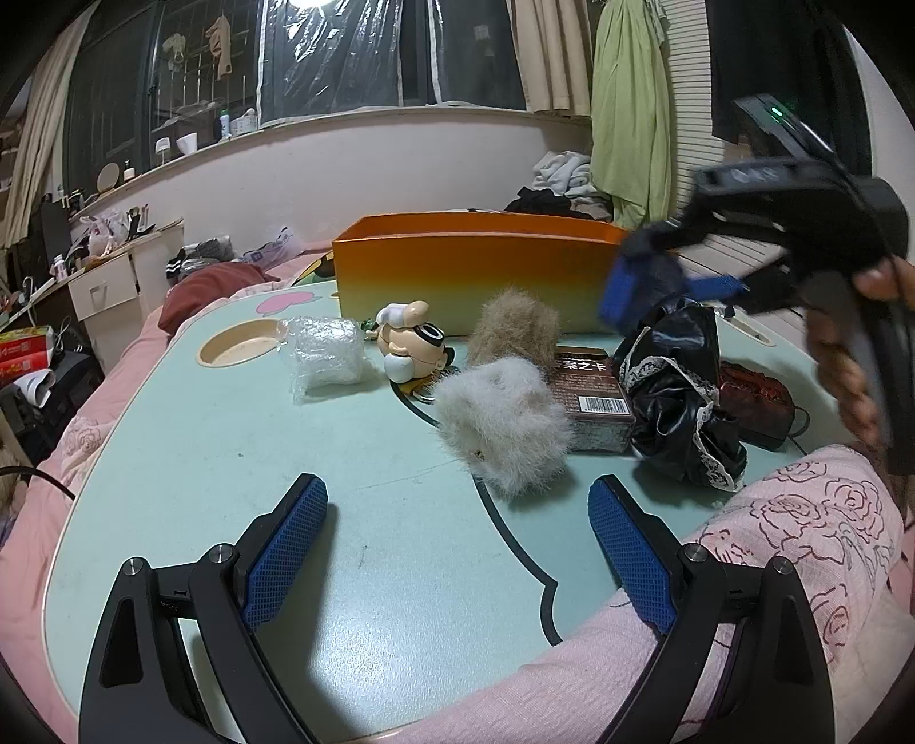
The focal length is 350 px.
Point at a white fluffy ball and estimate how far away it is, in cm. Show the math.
Position in the image: (504, 423)
Edge pixels: (481, 365), (528, 489)
Apparent span = √((528 − 481)² + (489 − 365)²) = 133 px
Real span ≈ 4.6 cm
Depth = focal length × real span ÷ apparent span = 350 × 4.6 ÷ 133 = 12.1 cm
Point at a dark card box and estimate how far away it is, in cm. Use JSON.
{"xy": [595, 394], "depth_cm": 14.1}
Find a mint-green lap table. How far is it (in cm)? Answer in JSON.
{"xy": [355, 515], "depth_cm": 11.4}
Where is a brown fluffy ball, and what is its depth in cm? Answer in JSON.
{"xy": [514, 326], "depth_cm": 14.3}
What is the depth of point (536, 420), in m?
0.11
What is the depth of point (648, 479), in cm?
12.6
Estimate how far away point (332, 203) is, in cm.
123.3
